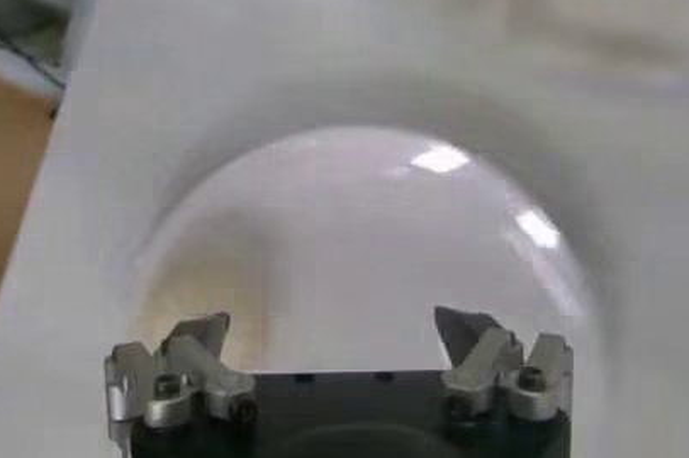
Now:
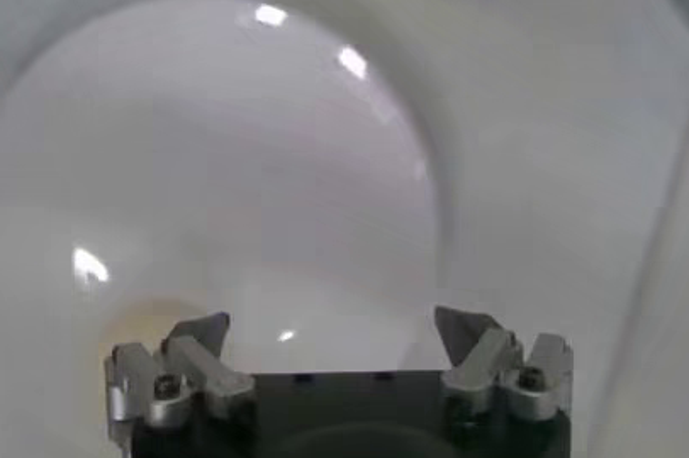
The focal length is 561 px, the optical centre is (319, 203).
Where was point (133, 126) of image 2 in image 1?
[271, 258]
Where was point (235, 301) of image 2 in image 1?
hidden
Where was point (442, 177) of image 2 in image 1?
[602, 300]
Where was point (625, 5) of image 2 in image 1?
out of view
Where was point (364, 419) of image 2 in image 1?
on the gripper
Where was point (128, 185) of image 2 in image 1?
[267, 317]
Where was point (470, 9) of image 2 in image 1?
[632, 109]
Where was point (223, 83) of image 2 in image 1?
[359, 212]
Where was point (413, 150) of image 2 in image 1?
[569, 277]
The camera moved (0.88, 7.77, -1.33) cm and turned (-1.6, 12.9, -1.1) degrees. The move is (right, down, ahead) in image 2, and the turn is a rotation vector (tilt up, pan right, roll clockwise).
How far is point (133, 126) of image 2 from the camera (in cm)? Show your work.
Match in image 1: (271, 258)
Lens distortion: small
Corrected for the turn = (271, 258) rotated by (1.6, -12.9, 1.1) degrees = (138, 242)
Shift in y = 242 - 126 = 116 px
Pixels from centre = 242 - 203 = 39 px
Depth = (focal length * move down - pixels from centre * move ahead) / shift = (561 * 7.77 - 39 * (-1.33)) / 116 = (4358.97 - (-51.87)) / 116 = 4410.84 / 116 = 38.0 cm
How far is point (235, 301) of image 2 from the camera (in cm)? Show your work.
Match in image 1: hidden, so can't triangulate
Estimated depth: about 39.6 cm
